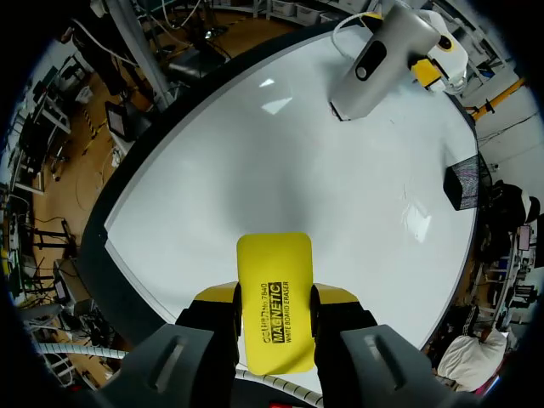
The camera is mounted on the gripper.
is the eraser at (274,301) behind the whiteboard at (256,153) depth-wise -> no
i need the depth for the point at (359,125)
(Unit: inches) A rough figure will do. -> 9
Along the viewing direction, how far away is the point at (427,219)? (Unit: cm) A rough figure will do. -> 22
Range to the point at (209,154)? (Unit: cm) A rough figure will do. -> 20
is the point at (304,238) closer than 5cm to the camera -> no
